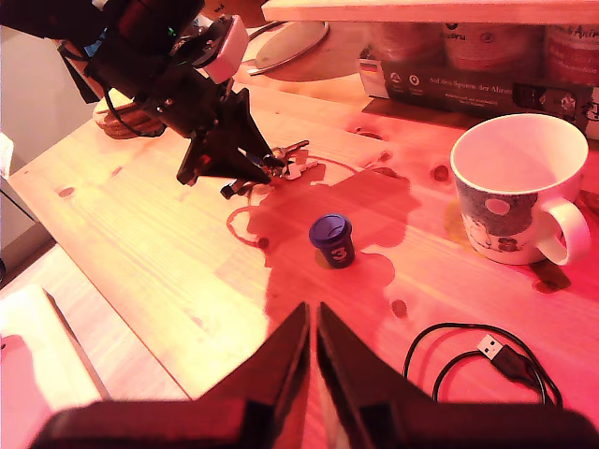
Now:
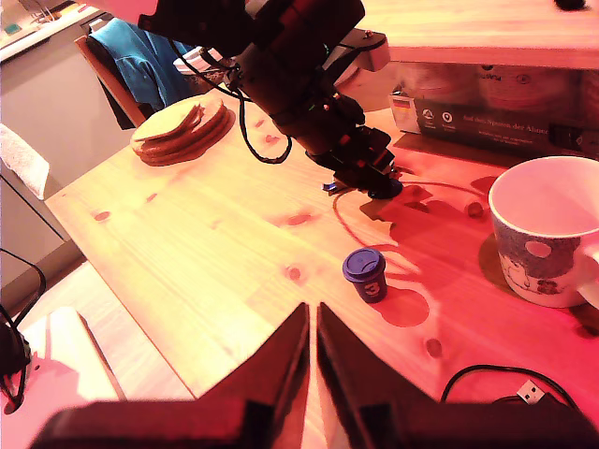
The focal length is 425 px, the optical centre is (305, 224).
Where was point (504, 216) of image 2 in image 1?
[464, 175]
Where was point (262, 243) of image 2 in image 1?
[231, 214]
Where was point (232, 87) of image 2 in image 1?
moved
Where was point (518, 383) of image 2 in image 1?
[479, 337]
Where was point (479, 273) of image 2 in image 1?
[443, 235]
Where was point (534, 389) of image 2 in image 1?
[493, 342]
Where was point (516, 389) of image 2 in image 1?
[476, 344]
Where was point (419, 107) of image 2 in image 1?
[387, 70]
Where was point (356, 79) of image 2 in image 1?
[325, 43]
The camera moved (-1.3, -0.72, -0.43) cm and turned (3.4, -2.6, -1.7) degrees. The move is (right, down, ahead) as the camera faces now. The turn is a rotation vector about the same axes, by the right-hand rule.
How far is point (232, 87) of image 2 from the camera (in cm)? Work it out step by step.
Match in image 1: it moved, so can't triangulate
Estimated depth ≈ 35.7 cm
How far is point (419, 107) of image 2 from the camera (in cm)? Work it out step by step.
Match in image 1: (387, 70)
Lens distortion: small
With the camera's turn undone = (387, 70) rotated by (-3.4, 2.6, 1.7) degrees = (410, 99)
Shift in x = 410 - 419 = -9 px, too small to triangulate
Estimated depth ≈ 51.4 cm
